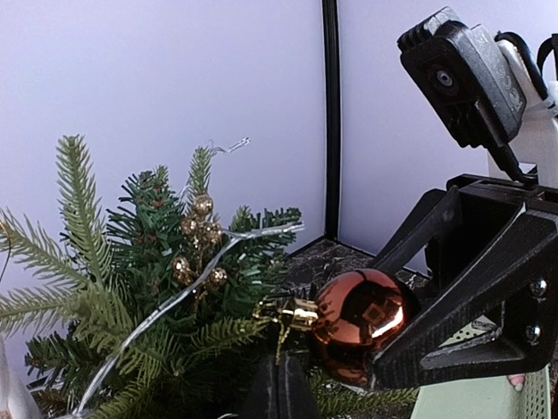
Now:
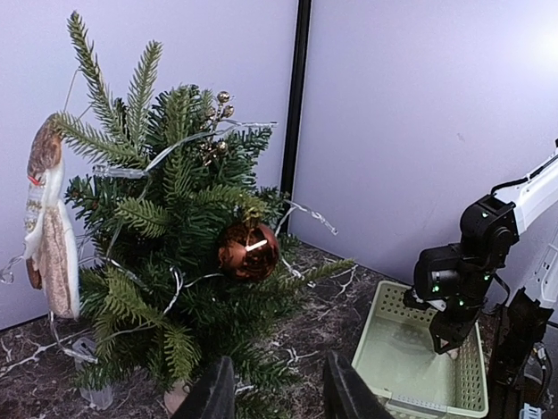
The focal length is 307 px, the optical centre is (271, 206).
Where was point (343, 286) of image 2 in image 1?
hidden
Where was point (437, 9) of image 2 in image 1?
out of view
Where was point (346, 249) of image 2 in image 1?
hidden
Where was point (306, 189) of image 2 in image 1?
[355, 191]
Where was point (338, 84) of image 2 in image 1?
[381, 71]
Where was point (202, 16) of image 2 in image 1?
[211, 13]
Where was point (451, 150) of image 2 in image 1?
hidden
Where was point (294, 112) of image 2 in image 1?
[334, 106]
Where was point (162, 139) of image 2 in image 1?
[138, 252]
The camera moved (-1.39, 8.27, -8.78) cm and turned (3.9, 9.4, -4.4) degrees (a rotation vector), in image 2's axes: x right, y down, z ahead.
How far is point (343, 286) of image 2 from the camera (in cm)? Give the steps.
Match in image 1: hidden, so can't triangulate
Depth by eye: about 71.0 cm
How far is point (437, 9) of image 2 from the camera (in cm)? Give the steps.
Match in image 1: out of view, so can't triangulate
Depth by eye: about 59.0 cm
